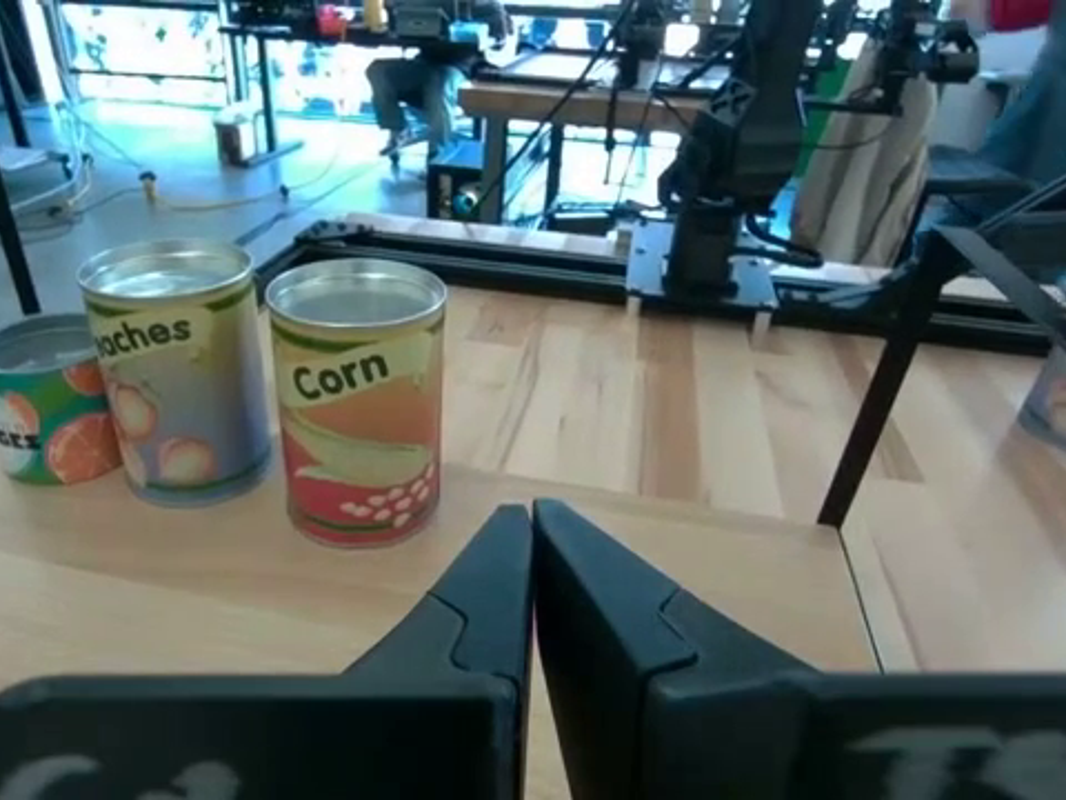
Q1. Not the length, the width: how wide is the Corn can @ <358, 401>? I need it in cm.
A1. 6.1

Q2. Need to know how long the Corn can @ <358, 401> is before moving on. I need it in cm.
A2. 11.7

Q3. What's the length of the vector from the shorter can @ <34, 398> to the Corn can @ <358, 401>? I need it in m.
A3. 0.148

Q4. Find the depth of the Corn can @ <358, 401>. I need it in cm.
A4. 25.9

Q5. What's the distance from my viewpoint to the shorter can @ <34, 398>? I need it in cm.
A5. 30.0

